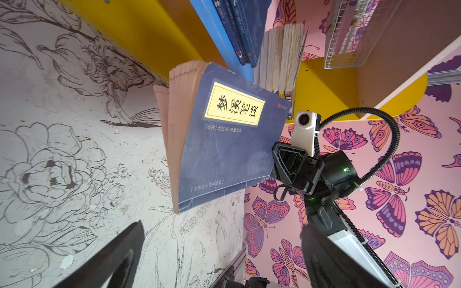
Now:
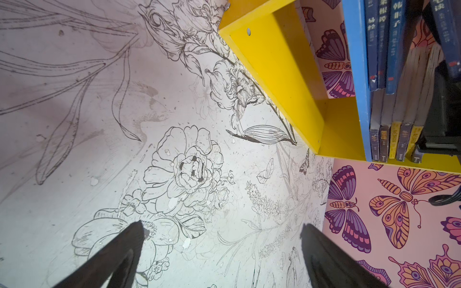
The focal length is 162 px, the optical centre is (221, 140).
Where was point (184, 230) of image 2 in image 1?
[57, 250]
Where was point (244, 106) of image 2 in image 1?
[124, 89]
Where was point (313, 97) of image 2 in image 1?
hidden
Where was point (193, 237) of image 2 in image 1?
[77, 251]
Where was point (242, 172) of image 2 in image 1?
[138, 162]
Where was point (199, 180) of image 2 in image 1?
[68, 187]
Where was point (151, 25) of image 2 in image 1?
out of view
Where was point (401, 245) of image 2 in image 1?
hidden
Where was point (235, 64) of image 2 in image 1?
[95, 39]
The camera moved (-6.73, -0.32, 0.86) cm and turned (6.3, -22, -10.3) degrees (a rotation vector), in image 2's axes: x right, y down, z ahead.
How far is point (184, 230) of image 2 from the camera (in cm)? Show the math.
Same point in image 1: (57, 250)
Lens distortion: small, but non-square pixels can throw off triangulation
Estimated depth ≈ 19.9 cm
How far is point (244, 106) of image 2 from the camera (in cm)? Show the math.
Same point in image 1: (124, 89)
Lens distortion: small
Without the rotation = (124, 89) rotated by (-6.3, 22, 10.3) degrees = (204, 104)
Disparity in x = 204 − 244 = -40 px
Pixels from centre = 204 − 221 = -17 px
Depth = (focal length × move right − pixels from centre × move ahead) ÷ disparity = (162 × (-6.73) − (-17) × 0.86) ÷ (-40) = (-1090.26 − (-14.62)) ÷ (-40) = -1075.64 ÷ (-40) = 26.9 cm
